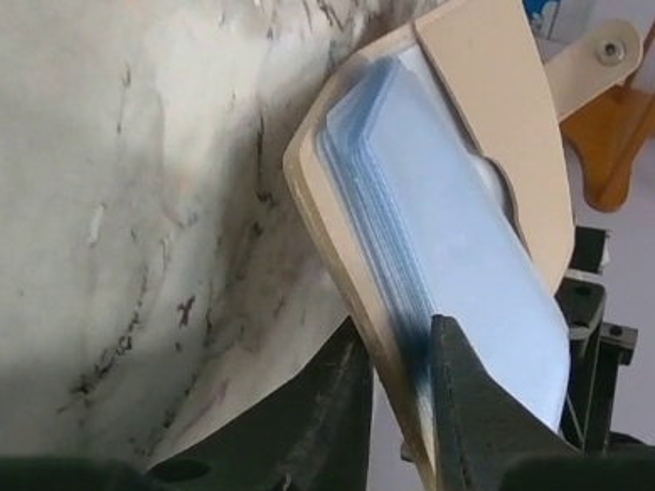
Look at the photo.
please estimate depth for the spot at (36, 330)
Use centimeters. Roughly 8.0 cm
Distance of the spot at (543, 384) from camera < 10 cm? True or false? False
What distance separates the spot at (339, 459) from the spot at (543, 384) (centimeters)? Roughly 10.6 cm
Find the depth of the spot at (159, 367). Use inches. Roughly 4.6 in
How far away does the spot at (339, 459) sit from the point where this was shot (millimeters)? Roughly 90 mm
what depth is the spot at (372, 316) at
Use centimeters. Roughly 13.2 cm
